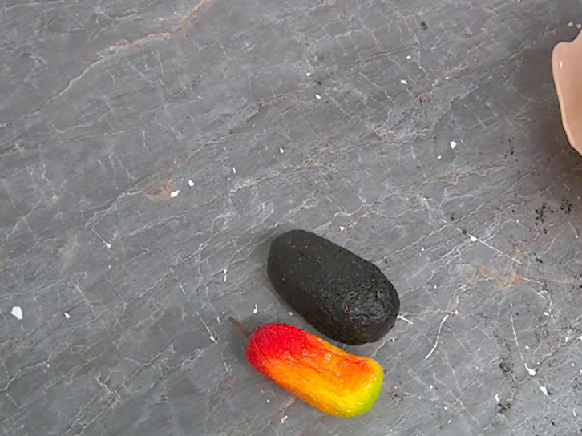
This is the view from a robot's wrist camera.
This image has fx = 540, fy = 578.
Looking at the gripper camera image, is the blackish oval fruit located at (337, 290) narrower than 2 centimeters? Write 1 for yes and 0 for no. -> 0
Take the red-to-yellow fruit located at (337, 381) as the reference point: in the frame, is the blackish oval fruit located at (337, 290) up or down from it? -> Up.
